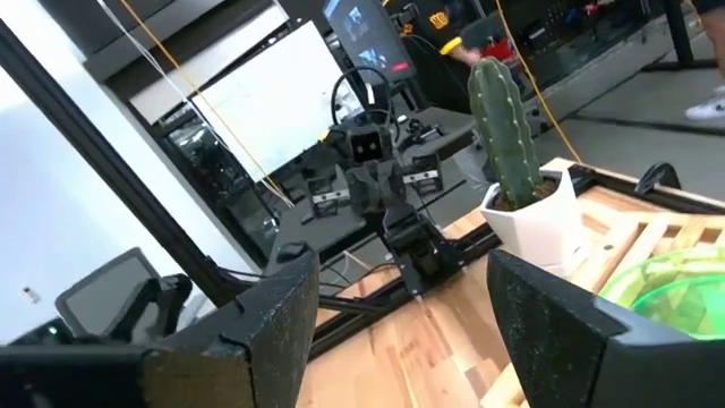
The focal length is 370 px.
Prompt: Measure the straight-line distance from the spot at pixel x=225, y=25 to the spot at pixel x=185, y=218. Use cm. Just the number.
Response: 184.1

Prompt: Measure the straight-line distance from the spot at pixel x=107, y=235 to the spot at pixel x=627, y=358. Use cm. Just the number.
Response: 343.3

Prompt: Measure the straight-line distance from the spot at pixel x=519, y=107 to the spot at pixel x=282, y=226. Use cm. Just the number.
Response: 113.4

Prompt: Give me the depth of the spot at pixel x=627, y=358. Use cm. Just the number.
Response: 5.5

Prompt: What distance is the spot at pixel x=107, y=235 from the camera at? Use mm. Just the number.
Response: 2796

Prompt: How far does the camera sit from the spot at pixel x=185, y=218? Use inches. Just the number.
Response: 141.6

